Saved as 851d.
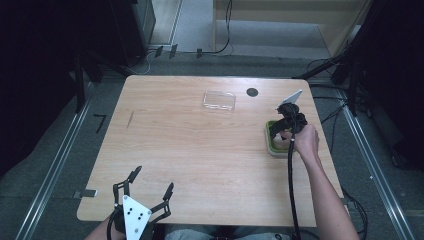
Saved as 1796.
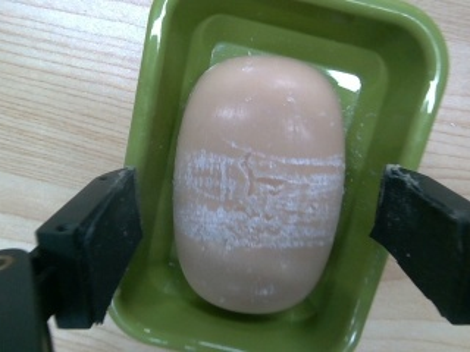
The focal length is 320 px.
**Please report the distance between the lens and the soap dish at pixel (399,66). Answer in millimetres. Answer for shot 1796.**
It's about 104 mm away.

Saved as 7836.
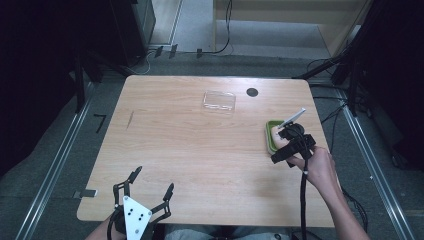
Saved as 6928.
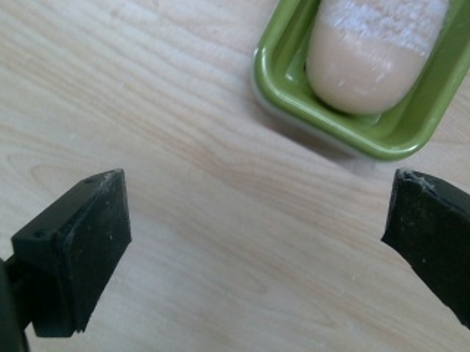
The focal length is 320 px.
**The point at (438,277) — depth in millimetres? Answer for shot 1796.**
About 72 mm from the camera.

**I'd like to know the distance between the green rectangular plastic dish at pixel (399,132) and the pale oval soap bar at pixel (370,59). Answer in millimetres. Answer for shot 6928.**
That's roughly 41 mm.

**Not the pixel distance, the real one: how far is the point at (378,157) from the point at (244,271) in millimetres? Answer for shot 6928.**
roughly 100 mm

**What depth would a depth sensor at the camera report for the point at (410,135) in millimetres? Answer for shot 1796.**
Maybe 98 mm.

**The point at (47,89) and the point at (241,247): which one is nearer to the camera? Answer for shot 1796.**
The point at (241,247) is the nearer one.

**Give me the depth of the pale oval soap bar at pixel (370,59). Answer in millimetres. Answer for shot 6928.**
Looks like 141 mm.

